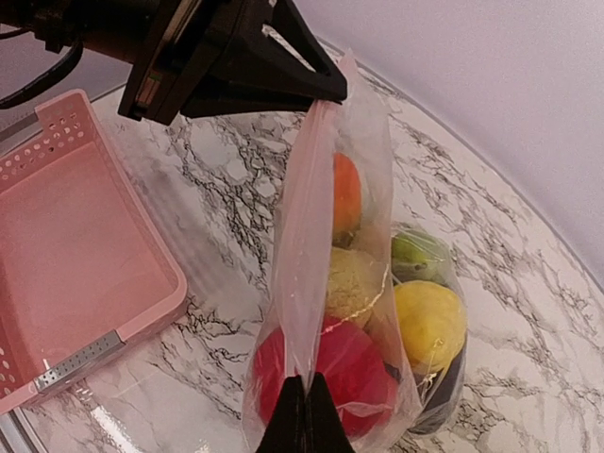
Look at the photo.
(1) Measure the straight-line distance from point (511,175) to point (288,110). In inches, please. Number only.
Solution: 20.4
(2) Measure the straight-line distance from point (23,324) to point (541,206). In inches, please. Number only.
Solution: 30.6
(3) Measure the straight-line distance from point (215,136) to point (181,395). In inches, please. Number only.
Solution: 12.2
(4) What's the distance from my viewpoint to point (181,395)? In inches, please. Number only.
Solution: 9.8
